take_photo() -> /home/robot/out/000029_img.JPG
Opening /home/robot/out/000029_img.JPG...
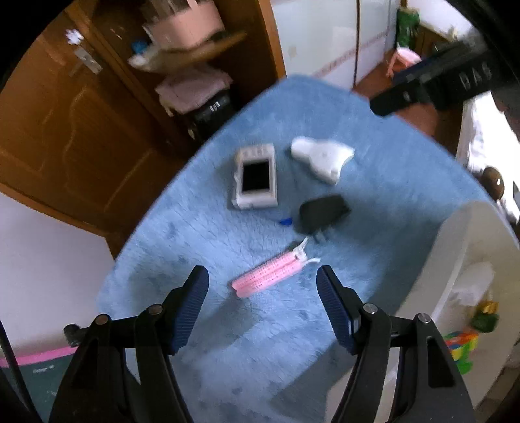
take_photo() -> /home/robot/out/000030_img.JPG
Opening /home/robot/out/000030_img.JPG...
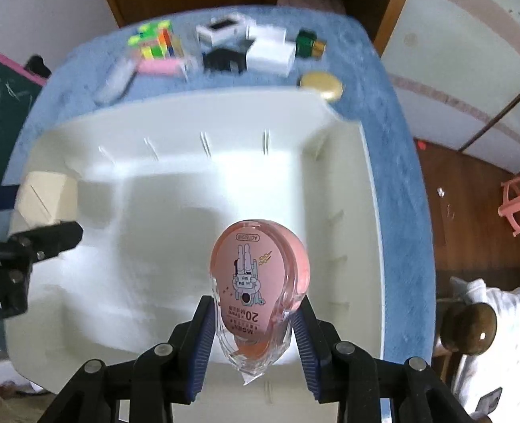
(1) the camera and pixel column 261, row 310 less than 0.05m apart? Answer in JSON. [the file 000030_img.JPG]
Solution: {"answer": false}
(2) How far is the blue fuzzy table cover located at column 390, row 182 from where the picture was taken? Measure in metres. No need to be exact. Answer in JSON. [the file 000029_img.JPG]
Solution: {"answer_m": 0.23}
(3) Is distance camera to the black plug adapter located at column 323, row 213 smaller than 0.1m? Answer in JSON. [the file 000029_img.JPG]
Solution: {"answer": false}
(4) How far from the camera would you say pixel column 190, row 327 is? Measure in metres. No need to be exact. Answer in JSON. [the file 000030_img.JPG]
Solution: {"answer_m": 0.09}
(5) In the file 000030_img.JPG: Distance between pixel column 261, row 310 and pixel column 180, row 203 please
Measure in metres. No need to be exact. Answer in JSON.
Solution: {"answer_m": 0.16}
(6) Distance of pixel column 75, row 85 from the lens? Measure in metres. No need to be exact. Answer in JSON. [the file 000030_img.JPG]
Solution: {"answer_m": 0.31}
